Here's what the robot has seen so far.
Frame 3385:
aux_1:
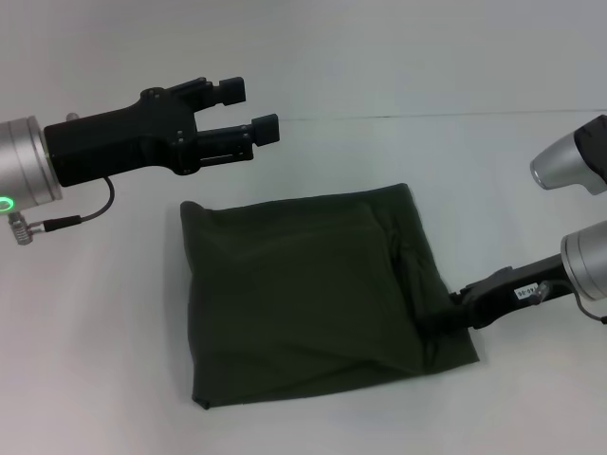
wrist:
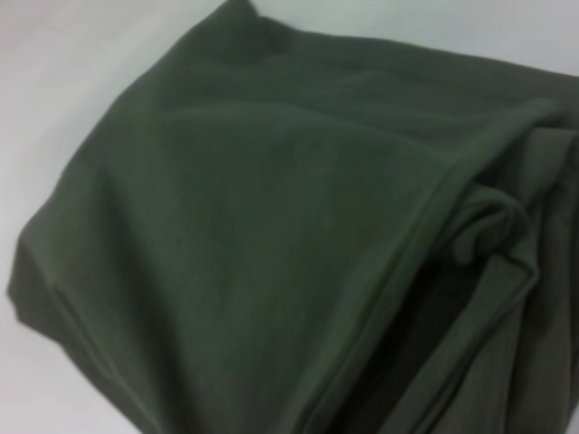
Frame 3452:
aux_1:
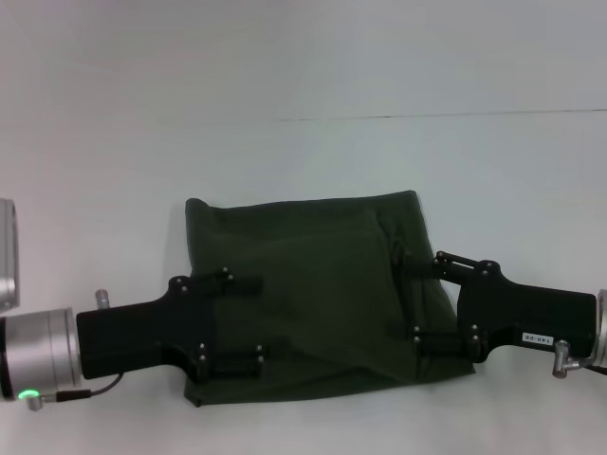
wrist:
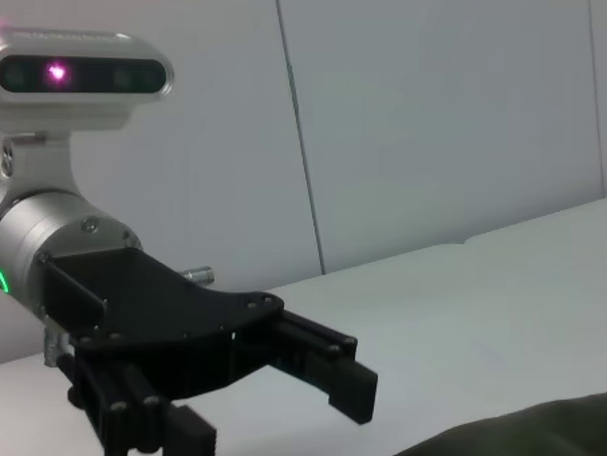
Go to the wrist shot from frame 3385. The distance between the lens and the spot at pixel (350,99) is 308 mm.
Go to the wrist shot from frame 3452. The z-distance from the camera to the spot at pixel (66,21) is 767 mm.
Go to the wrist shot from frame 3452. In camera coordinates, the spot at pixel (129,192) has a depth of 816 mm.
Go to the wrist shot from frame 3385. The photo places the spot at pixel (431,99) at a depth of 293 mm.
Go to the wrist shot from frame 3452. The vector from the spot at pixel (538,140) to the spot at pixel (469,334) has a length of 399 mm.
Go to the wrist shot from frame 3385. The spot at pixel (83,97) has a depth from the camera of 428 mm.
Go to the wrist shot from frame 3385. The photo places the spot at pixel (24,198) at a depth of 387 mm.
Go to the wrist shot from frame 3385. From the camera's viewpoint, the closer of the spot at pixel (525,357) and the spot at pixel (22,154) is the spot at pixel (525,357).
